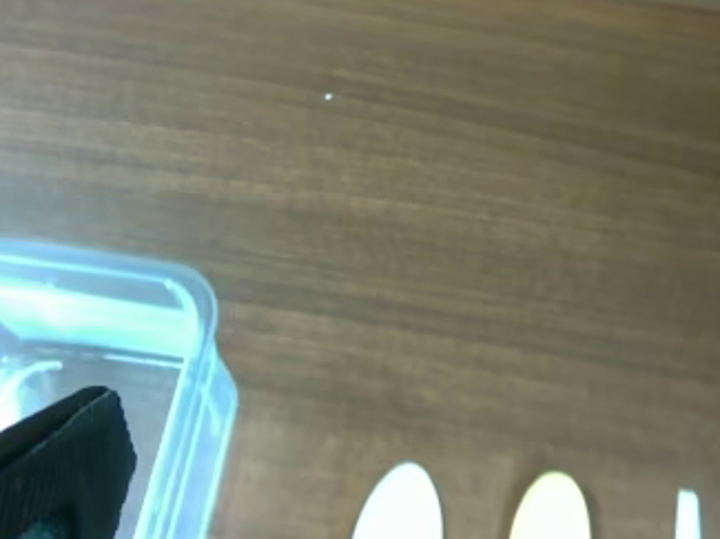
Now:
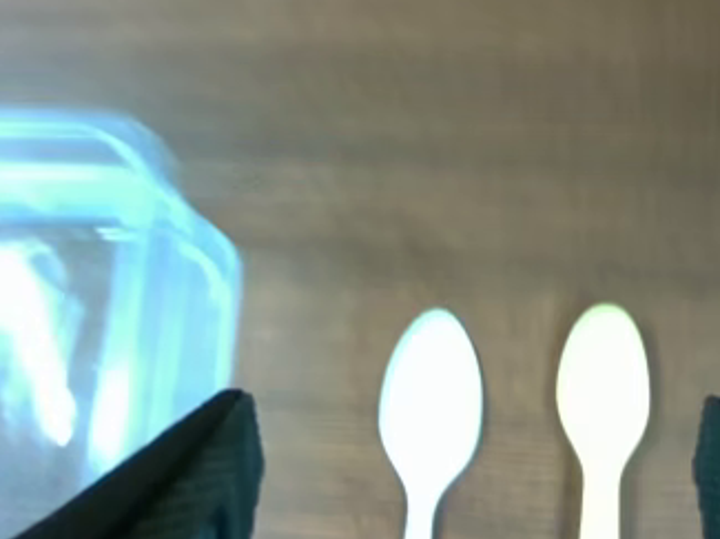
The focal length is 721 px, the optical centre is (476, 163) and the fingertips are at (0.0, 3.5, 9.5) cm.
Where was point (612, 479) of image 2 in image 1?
out of view
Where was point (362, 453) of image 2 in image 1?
out of view
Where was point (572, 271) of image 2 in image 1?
[529, 438]
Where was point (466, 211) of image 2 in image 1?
[443, 374]
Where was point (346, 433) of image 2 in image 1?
out of view
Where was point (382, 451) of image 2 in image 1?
out of view
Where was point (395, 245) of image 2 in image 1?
[378, 397]
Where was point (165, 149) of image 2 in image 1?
[213, 299]
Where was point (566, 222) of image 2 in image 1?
[527, 392]
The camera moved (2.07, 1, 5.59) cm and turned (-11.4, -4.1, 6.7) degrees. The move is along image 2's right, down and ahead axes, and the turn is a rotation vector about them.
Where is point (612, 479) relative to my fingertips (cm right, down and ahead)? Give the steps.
Same point in image 1: out of view, so can't triangulate
Depth by eye ≈ 26.0 cm
Right of the camera = (x - centre x) · depth / focal length = (612 - 476) · 26.0 / 721 = 4.9 cm
Down from the camera = (y - centre y) · depth / focal length = (479 - 163) · 26.0 / 721 = 11.4 cm
Offset = (right, down, depth) - fingertips = (4.9, 11.4, 26.0) - (0.0, 3.5, 9.5) = (4.9, 7.9, 16.5) cm
Between the fingers? no
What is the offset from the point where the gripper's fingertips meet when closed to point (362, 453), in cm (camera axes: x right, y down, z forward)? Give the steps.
Same point in image 1: out of view, so can't triangulate
Depth by eye ≈ 26.6 cm
Right of the camera = (x - centre x) · depth / focal length = (362 - 476) · 26.6 / 721 = -4.2 cm
Down from the camera = (y - centre y) · depth / focal length = (453 - 163) · 26.6 / 721 = 10.7 cm
Offset = (right, down, depth) - fingertips = (-4.2, 10.7, 26.6) - (0.0, 3.5, 9.5) = (-4.2, 7.2, 17.1) cm
Between the fingers? no
